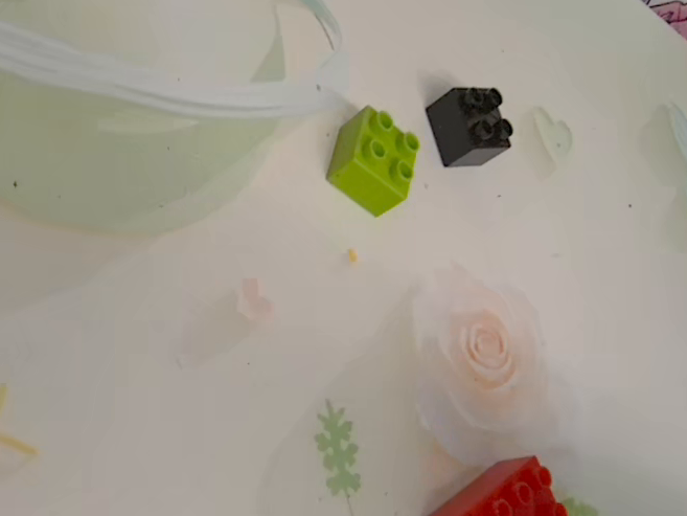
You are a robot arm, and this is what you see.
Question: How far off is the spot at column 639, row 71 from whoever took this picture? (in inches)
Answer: Around 22.5 inches.

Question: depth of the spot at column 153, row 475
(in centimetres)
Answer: Its depth is about 22.8 centimetres.

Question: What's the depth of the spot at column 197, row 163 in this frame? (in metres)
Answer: It's 0.287 metres away.

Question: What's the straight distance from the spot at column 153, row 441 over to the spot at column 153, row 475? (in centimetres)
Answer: My estimate is 1.1 centimetres.

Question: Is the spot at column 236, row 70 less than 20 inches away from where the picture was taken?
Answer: yes

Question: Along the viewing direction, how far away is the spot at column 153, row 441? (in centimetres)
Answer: Looks like 23.3 centimetres.

